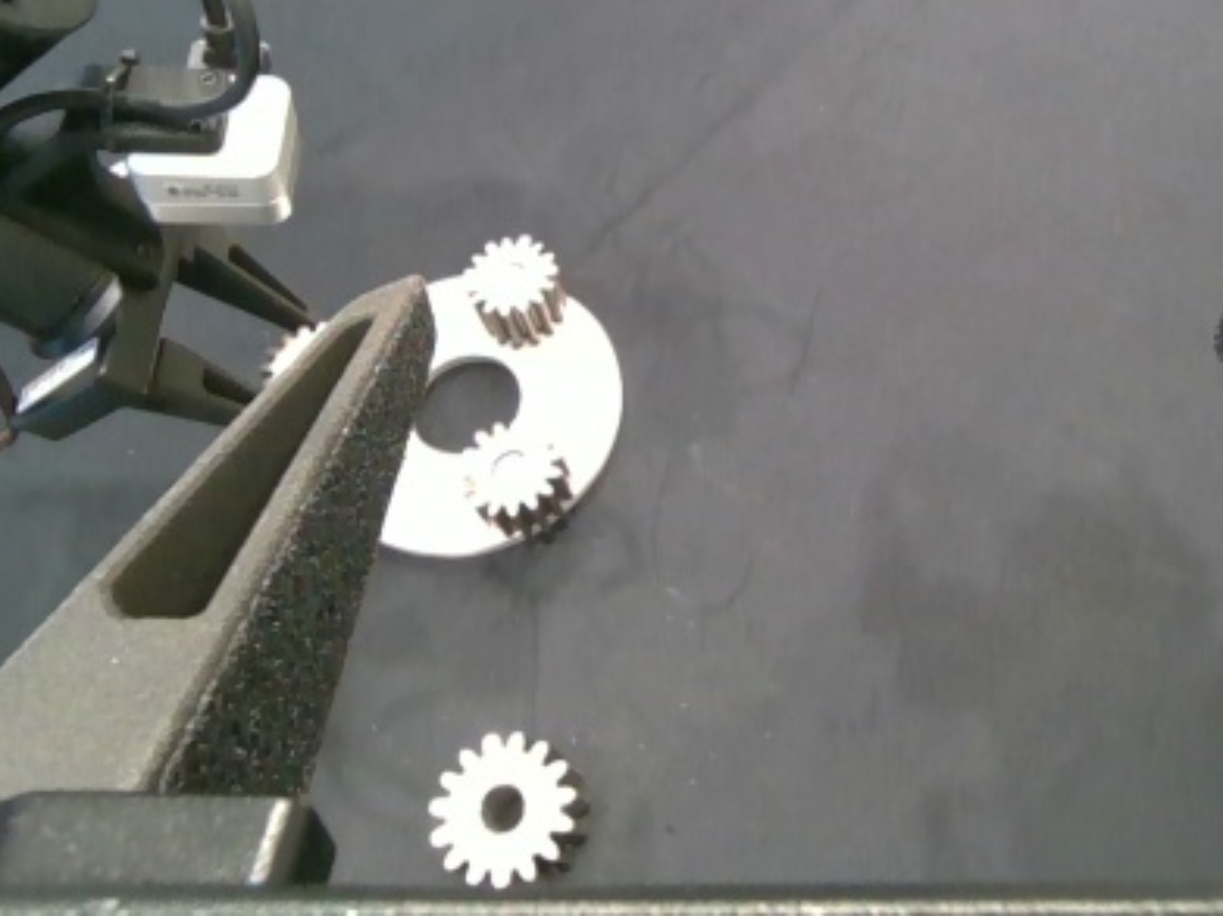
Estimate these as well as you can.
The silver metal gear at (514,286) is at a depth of 43.1 cm.
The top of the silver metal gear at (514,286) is 4.9 cm above the table.
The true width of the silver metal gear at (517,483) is 4.7 cm.
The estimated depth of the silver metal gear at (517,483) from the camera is 40.8 cm.
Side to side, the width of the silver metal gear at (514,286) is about 3.6 cm.
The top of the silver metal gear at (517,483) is 3.0 cm above the table.
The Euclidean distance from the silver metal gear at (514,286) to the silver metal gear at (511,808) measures 20.4 cm.
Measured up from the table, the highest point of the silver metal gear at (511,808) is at 2.8 cm.
